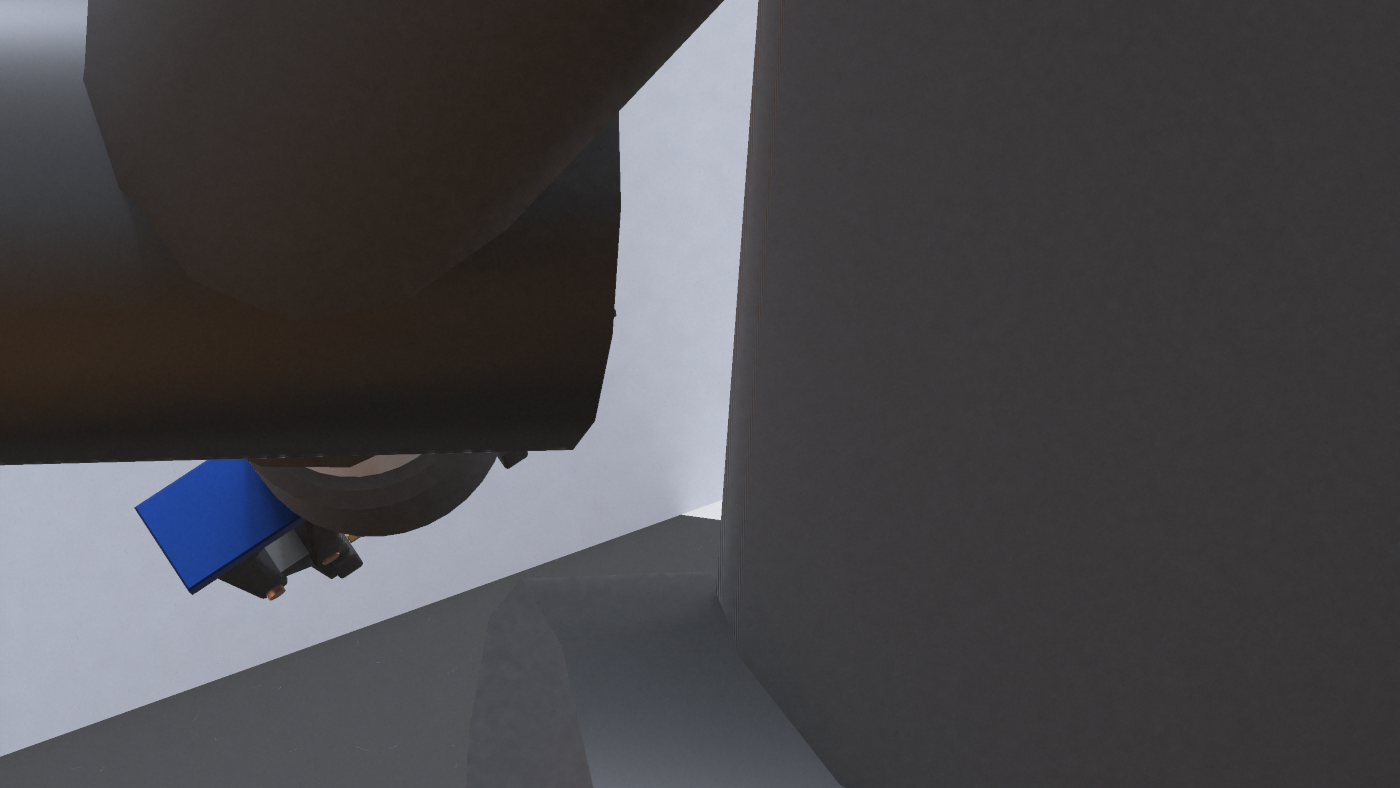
- closer: point 838,688 or point 521,159: point 838,688
- distance camera to point 2,752: 12.2 ft
- camera range to point 291,579: 13.7 ft
- point 291,579 / point 726,307 distance: 3.9 ft
- line length point 838,688 to point 436,527: 13.9 ft
- point 521,159 → point 2,752 length: 11.4 ft
